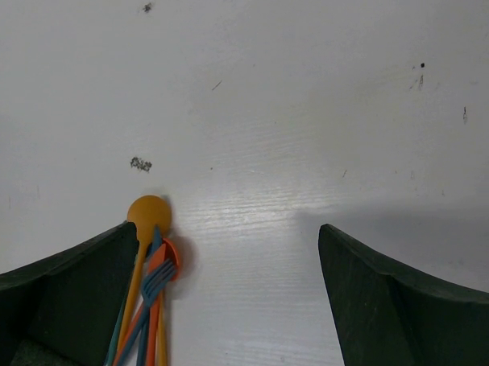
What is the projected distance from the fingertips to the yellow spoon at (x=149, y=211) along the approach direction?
9.5 cm forward.

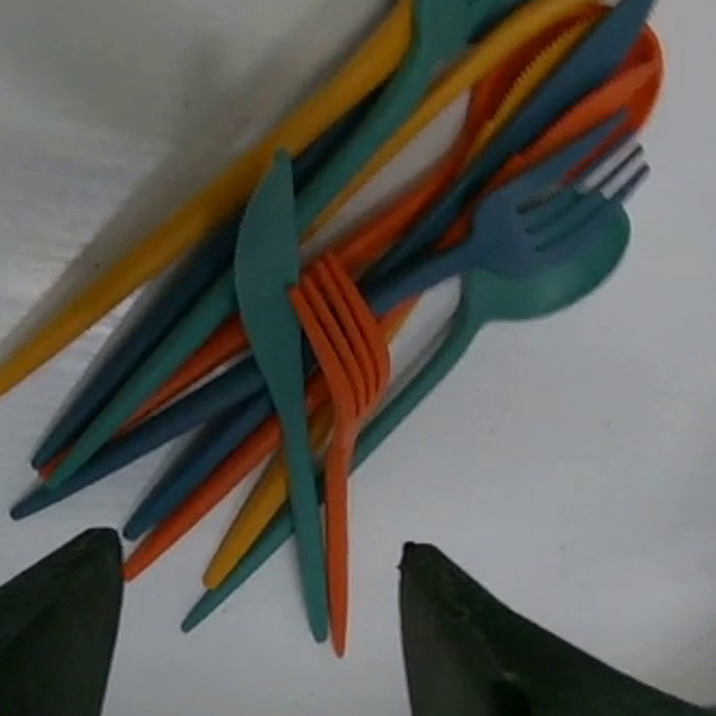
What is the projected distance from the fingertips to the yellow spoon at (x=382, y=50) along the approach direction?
8.9 cm forward.

